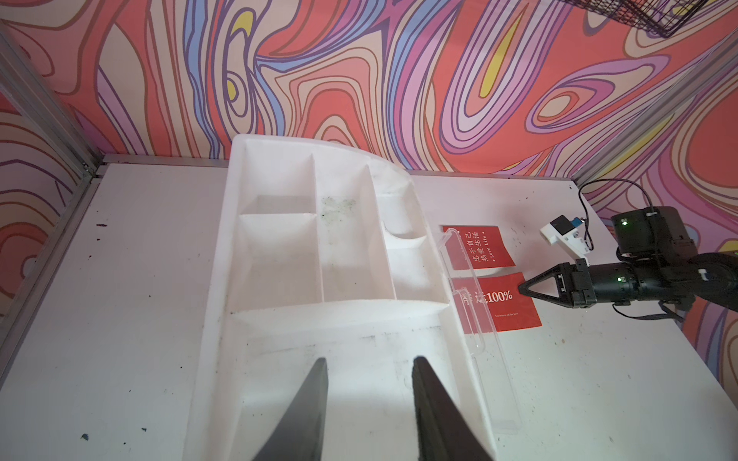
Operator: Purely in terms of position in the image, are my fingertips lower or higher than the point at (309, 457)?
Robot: higher
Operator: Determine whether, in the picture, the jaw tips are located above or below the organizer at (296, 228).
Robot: below
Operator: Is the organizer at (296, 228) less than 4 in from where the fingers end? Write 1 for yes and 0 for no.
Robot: 0
